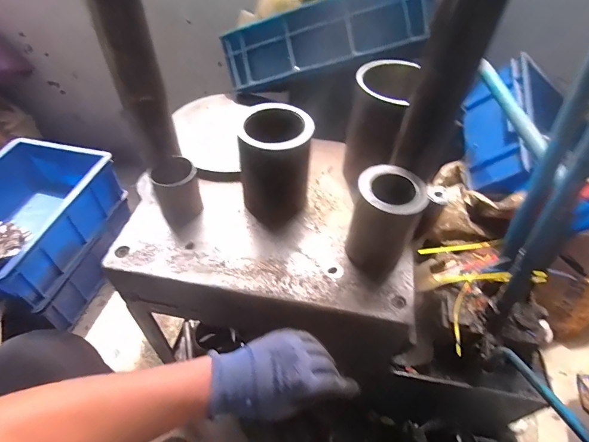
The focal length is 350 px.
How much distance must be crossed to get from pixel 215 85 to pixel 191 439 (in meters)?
0.946

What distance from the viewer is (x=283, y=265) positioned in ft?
1.768

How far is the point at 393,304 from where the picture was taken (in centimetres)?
50.5

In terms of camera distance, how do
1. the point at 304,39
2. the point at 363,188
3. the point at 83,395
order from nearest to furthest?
the point at 83,395 → the point at 363,188 → the point at 304,39

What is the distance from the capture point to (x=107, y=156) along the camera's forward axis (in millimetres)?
928

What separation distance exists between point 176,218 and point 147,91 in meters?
0.205

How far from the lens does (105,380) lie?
360 mm

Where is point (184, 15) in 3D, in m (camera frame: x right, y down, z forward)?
(-0.268, -0.498, 0.861)

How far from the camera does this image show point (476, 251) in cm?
67.6

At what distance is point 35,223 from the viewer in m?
1.009

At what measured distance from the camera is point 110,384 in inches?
14.08

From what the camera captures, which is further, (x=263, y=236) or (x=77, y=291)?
(x=77, y=291)

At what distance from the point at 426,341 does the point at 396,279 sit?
0.177m

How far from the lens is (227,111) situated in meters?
0.781

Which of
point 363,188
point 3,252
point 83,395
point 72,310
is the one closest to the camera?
point 83,395

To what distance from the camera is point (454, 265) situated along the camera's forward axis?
0.614m

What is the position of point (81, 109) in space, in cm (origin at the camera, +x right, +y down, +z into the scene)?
(-82.3, -43.1, 137.1)

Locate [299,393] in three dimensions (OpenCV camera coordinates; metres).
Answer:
(0.006, 0.188, 0.385)

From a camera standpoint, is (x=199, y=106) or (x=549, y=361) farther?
(x=549, y=361)

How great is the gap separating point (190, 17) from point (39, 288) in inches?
28.79

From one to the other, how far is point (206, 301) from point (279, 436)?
12.70 inches

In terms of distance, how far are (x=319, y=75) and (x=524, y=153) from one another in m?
0.461

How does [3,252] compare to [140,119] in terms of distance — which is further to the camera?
[3,252]
